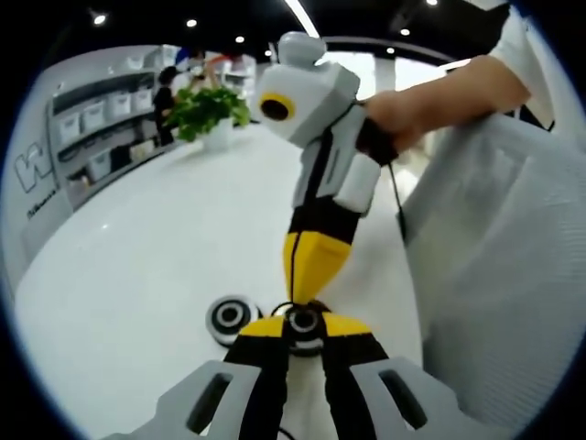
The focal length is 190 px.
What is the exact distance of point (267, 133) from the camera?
3.254ft

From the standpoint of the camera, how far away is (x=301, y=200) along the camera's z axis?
150 millimetres

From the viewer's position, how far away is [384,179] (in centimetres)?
36.7

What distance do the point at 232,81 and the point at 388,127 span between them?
412.0 cm

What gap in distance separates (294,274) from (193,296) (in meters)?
0.113

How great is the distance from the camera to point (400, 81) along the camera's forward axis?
336.1cm

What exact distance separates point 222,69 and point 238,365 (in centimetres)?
380.0

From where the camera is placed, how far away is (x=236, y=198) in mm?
324

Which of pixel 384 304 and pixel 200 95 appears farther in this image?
pixel 200 95

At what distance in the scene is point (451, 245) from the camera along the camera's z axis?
16.3 centimetres

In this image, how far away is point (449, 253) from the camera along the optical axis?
0.534ft

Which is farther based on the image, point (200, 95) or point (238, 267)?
point (200, 95)

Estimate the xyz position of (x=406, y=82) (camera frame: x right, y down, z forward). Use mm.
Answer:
(2642, -3534, 3318)

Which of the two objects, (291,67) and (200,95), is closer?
(291,67)

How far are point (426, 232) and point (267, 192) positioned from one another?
258mm

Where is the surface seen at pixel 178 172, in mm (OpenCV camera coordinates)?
(-392, -171, 527)

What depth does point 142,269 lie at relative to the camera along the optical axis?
0.187 metres
